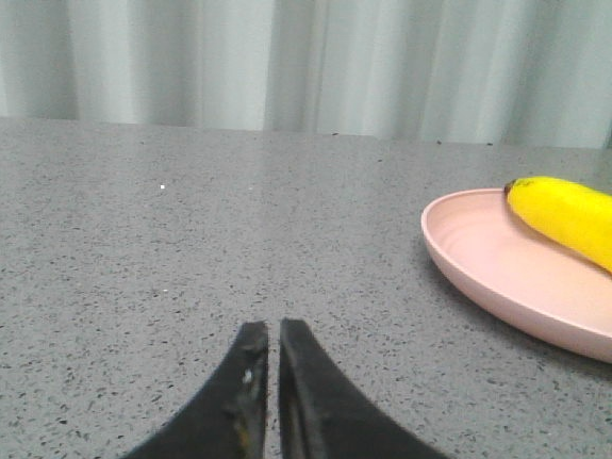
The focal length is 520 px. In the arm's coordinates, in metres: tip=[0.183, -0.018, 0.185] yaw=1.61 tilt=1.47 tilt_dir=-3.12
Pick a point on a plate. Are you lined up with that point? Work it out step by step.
Plate: at (530, 281)
Spot straight below the gripper: below the image
Gap right in the image ≈ 0.170 m
Gap up in the image ≈ 0.183 m
Image right, in the arm's axes = (cos(yaw), sin(yaw)) = (cos(1.61), sin(1.61)) = (-0.039, 0.999)
Image up, in the arm's axes = (-sin(yaw), cos(yaw)) = (-0.999, -0.039)
Move = gap right * image right + gap up * image up = 0.170 * (-0.039, 0.999) + 0.183 * (-0.999, -0.039) = (-0.189, 0.163) m
New position = tip + move = (0.183, -0.018) + (-0.189, 0.163) = (-0.006, 0.145) m
Distance to move = sqrt((-0.189)^2 + 0.163^2) = 0.250 m
Lined up (within 0.02 m)? 0.250 >= 0.02, so no
